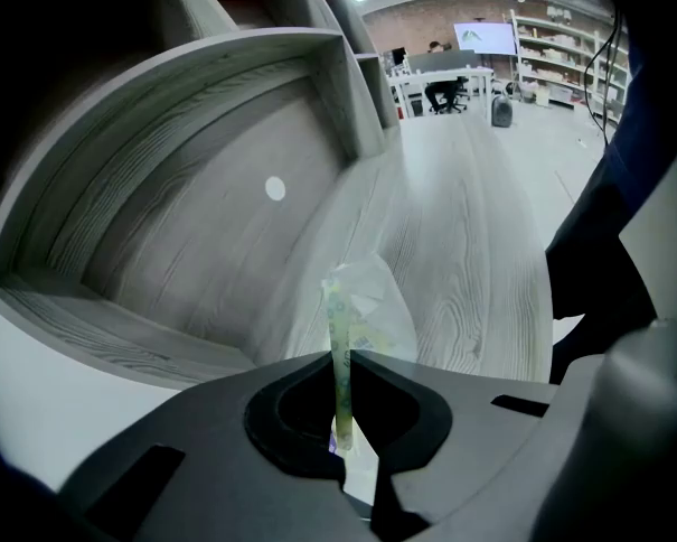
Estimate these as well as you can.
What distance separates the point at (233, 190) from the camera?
243 millimetres
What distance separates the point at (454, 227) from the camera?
229 millimetres
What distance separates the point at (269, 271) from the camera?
333 millimetres
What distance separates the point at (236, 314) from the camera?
282 millimetres
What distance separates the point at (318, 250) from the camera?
331 millimetres
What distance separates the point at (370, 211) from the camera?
325 millimetres
